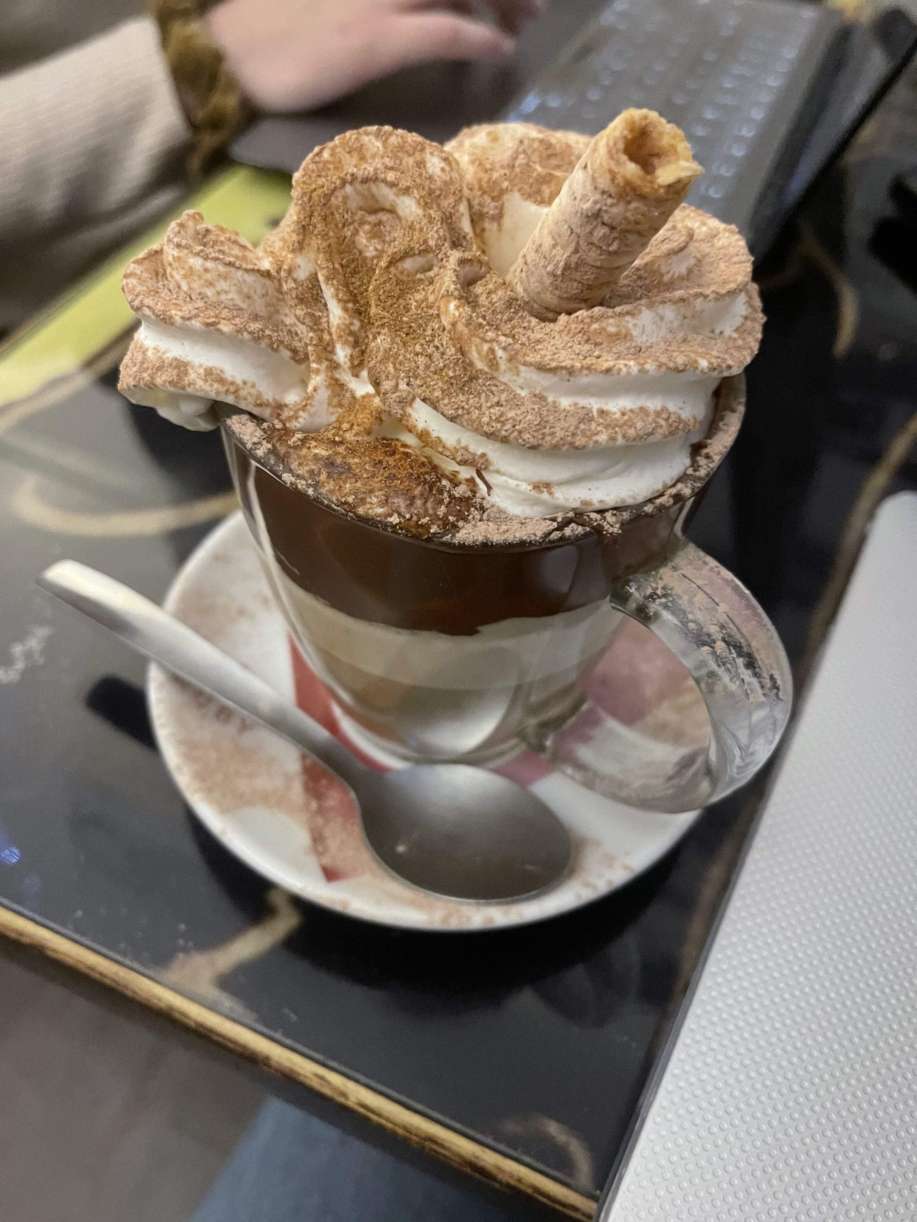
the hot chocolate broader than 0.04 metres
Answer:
yes
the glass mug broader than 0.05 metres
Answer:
yes
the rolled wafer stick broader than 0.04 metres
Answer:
no
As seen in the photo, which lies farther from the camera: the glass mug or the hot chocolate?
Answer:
the glass mug
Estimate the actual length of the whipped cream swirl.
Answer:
about 0.109 metres
